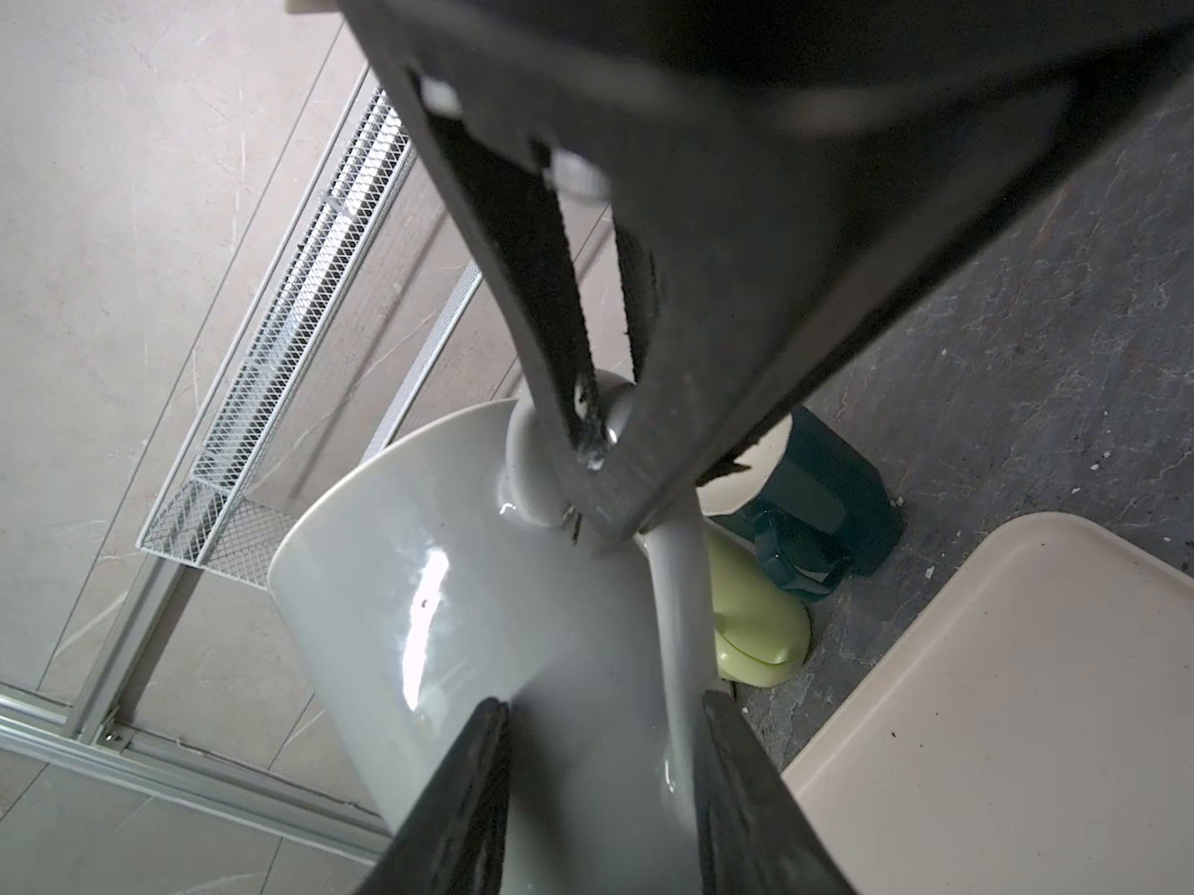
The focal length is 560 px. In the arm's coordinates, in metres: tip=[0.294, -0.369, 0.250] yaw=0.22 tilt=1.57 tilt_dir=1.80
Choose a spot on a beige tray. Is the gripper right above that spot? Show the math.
Beige tray: at (1100, 761)
Going straight down, the gripper lands at: (667, 767)
Gap right in the image ≈ 0.017 m
Gap up in the image ≈ 0.074 m
Image right, in the arm's axes = (cos(yaw), sin(yaw)) = (cos(0.22), sin(0.22)) = (0.976, 0.218)
Image up, in the arm's axes = (-sin(yaw), cos(yaw)) = (-0.218, 0.976)
Move = gap right × image right + gap up × image up = 0.017 × (0.976, 0.218) + 0.074 × (-0.218, 0.976) = (0.000, 0.076) m
Goal = tip + move = (0.294, -0.369) + (0.000, 0.076) = (0.294, -0.293) m
Distance to move = √(0.000² + 0.076²) = 0.076 m
Lined up (within 0.02 m)? 0.076 ≥ 0.02, so no
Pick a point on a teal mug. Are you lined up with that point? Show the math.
Teal mug: at (810, 507)
Going straight down, the gripper lands at: (667, 767)
Gap right in the image ≈ -0.014 m (as if seen from straight overhead; perspective puts the point's pixel right of the landing spot)
Gap up in the image ≈ 0.210 m
Image right, in the arm's axes = (cos(yaw), sin(yaw)) = (cos(0.22), sin(0.22)) = (0.976, 0.218)
Image up, in the arm's axes = (-sin(yaw), cos(yaw)) = (-0.218, 0.976)
Move = gap right × image right + gap up × image up = -0.014 × (0.976, 0.218) + 0.210 × (-0.218, 0.976) = (-0.059, 0.202) m
Goal = tip + move = (0.294, -0.369) + (-0.059, 0.202) = (0.235, -0.167) m
Distance to move = √((-0.059)² + 0.202²) = 0.210 m
Lined up (within 0.02 m)? 0.210 ≥ 0.02, so no
